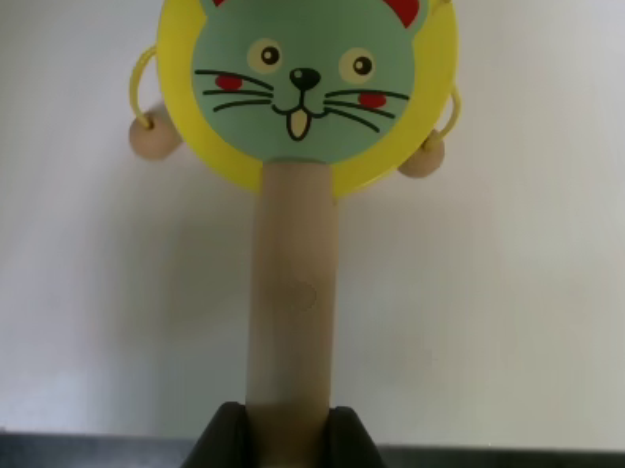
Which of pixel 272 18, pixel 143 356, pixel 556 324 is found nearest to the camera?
pixel 272 18

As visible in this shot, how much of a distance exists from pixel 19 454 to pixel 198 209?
0.14 meters

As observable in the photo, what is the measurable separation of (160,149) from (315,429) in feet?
0.26

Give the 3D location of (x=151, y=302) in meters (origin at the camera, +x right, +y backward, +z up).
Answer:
(-0.041, -0.128, -0.017)

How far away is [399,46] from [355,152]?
0.02m

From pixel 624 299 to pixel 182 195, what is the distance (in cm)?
12.7

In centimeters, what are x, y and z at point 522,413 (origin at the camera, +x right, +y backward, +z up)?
(5.7, -14.2, -4.9)

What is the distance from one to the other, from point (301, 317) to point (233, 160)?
1.18 inches

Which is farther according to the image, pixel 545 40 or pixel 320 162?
pixel 545 40

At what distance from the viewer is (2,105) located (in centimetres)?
12.7

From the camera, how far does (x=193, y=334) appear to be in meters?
0.13

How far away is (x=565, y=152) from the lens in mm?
154

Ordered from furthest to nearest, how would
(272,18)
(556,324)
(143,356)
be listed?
(556,324) > (143,356) > (272,18)

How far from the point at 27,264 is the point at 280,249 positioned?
0.238 ft

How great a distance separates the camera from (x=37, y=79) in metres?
0.13

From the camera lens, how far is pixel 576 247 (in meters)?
0.15

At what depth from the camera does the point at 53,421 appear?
0.12 metres

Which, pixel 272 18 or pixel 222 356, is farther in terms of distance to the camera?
pixel 222 356

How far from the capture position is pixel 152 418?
124mm

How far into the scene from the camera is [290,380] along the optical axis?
0.09 m

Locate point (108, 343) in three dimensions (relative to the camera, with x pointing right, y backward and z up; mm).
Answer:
(-51, -125, -27)

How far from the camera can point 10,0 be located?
5.15 inches
